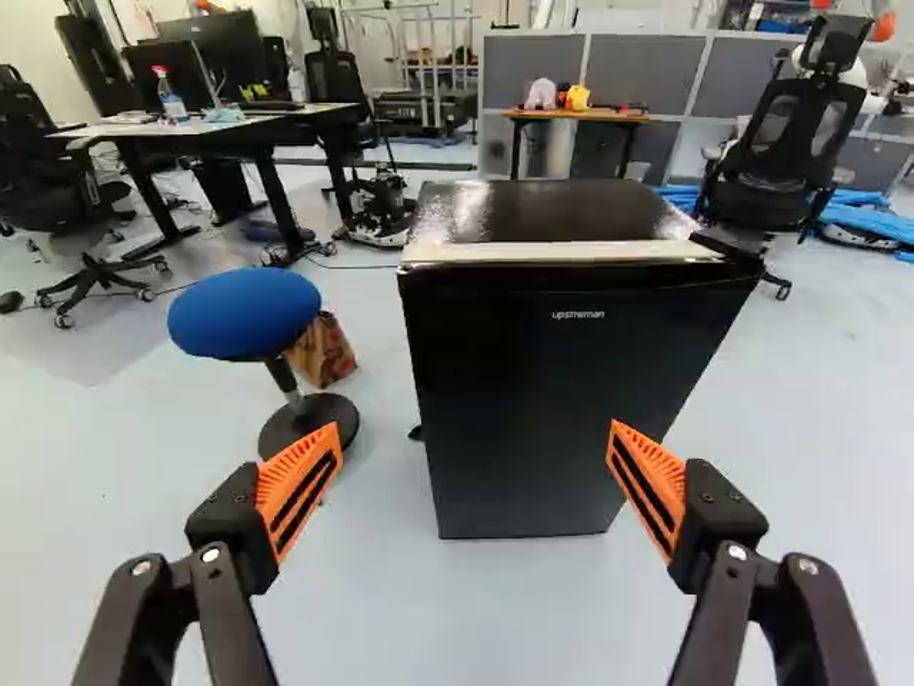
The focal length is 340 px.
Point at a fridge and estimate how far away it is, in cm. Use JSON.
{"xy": [550, 395], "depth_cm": 54.7}
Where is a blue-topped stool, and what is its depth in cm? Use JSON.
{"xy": [247, 313], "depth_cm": 69.7}
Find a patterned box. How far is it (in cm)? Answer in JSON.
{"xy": [322, 355], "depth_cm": 124.1}
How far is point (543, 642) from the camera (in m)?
0.734
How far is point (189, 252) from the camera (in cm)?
231.7
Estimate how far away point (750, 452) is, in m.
1.088
